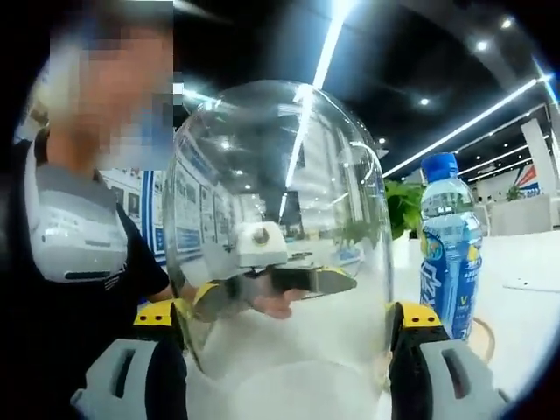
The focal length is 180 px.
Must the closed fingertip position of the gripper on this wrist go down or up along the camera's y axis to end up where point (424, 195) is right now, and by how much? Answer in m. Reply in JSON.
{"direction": "up", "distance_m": 0.074}

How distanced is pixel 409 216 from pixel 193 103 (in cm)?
285.2

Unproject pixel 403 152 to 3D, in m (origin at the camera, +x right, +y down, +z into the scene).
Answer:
(2.714, -1.459, 3.553)

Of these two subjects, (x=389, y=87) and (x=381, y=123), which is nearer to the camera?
(x=389, y=87)

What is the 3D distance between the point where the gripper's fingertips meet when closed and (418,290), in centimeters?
36.6

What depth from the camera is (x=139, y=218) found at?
1.385 metres

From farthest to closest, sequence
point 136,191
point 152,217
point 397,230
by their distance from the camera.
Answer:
point 152,217
point 136,191
point 397,230

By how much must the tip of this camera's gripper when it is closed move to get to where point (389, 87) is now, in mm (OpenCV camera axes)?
(1486, -1935, 1803)

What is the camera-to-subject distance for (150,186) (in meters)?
1.603

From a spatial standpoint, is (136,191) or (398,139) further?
(398,139)

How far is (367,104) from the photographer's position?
2391 mm

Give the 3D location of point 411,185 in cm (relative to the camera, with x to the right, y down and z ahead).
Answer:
(41.5, -10.0, 51.7)

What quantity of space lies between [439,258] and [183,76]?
2.797 meters

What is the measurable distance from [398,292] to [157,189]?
230.9 centimetres

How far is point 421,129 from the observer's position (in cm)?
269.5

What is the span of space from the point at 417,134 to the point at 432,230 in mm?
4074

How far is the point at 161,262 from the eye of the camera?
1.683 m

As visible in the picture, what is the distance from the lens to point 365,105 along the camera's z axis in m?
2.422

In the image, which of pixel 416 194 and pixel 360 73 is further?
pixel 360 73

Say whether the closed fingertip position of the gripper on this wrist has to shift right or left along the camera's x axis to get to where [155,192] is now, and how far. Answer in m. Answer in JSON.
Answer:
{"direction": "left", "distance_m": 1.516}

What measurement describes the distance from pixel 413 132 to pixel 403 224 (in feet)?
11.971

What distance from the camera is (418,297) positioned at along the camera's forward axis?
291 millimetres

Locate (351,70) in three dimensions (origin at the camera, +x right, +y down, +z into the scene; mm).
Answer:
(832, -1895, 1776)

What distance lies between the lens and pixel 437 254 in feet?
0.396

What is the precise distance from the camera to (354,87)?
2.087 meters

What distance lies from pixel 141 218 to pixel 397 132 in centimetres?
428.3

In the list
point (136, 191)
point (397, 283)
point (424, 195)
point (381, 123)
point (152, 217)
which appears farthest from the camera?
point (381, 123)
